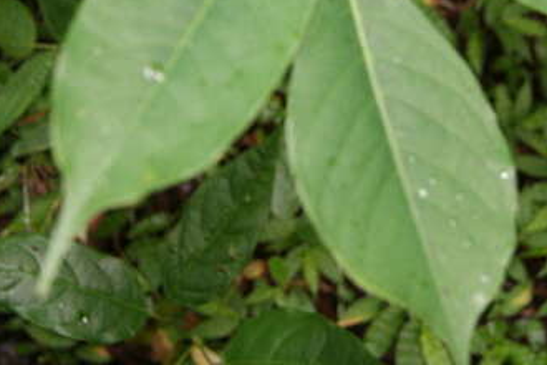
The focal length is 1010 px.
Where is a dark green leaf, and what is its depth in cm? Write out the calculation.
Location: (219, 228)
Edge pixels: (178, 301), (275, 136)
Apparent size = √((275 − 178)² + (301 − 136)²) = 191 px
True size ≈ 7.2 cm
Distance = focal length × true size ÷ apparent size = 1010 × 7.2 ÷ 191 = 38.1 cm
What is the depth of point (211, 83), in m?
0.22
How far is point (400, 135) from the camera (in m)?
0.24
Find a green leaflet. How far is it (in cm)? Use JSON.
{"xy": [186, 34], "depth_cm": 21.7}
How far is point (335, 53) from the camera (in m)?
0.24
